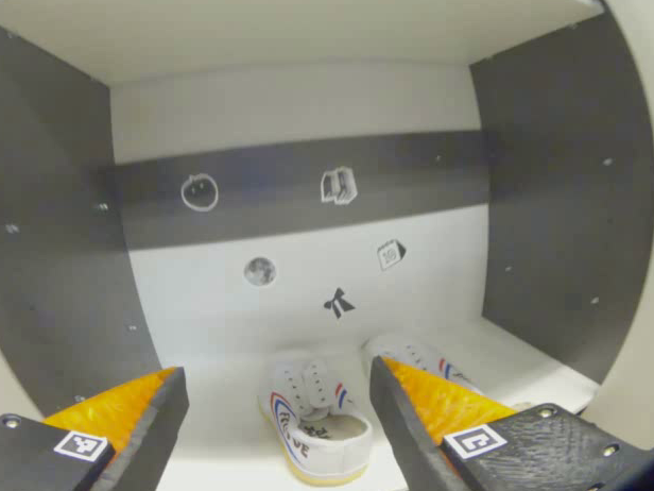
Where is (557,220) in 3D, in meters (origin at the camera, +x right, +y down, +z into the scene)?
(0.230, -0.018, 0.278)

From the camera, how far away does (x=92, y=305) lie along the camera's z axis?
212 mm

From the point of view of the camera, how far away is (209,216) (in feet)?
0.996

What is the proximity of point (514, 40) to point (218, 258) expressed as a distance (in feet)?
1.278

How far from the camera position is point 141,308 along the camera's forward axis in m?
0.311

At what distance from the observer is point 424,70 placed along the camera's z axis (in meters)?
0.312

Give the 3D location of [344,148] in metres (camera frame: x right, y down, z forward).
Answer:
(0.019, -0.105, 0.313)

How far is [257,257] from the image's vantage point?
0.325 meters

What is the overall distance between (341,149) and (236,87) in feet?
0.398

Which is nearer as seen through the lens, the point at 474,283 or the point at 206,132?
the point at 206,132

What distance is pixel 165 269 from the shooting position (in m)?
0.308

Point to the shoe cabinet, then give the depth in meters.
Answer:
(296, 105), 0.293 meters

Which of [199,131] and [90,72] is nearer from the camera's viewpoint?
[90,72]

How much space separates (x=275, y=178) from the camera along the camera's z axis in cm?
30.6

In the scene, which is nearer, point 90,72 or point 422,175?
point 90,72

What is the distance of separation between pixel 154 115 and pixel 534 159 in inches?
14.98

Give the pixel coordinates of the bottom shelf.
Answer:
(224, 456)

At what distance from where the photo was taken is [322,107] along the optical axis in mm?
298

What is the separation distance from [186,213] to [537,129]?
0.360m
